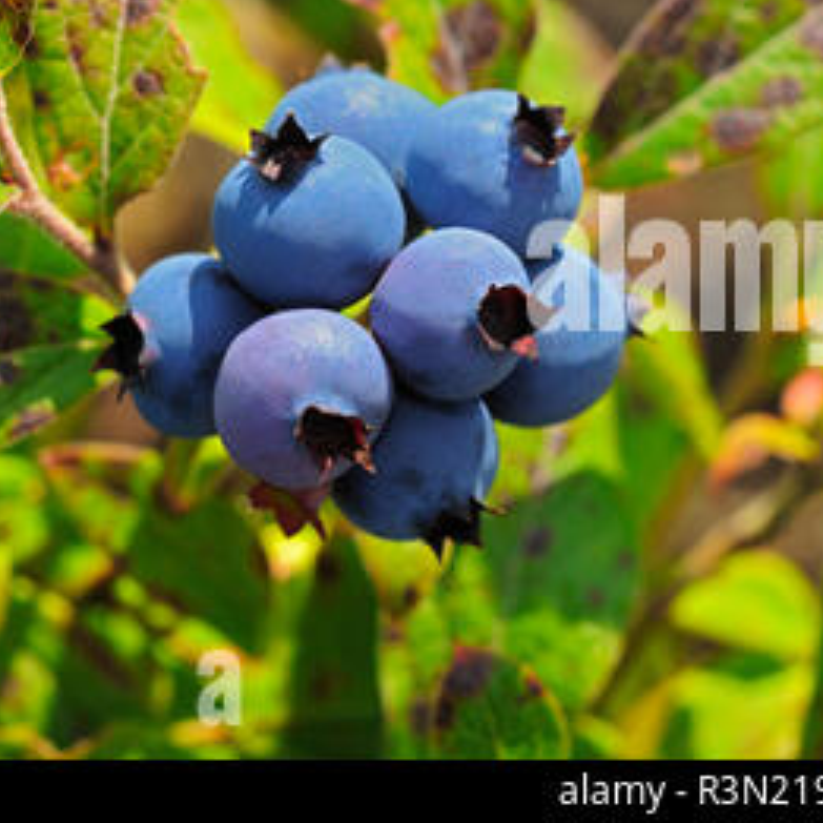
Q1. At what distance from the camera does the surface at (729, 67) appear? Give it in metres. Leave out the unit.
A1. 0.114

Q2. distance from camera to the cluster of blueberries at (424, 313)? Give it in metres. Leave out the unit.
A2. 0.092

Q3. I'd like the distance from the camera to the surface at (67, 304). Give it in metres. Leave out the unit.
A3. 0.106

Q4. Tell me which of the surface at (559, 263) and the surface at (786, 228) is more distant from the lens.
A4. surface at (786, 228)

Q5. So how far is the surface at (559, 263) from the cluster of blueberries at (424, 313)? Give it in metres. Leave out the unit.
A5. 0.008

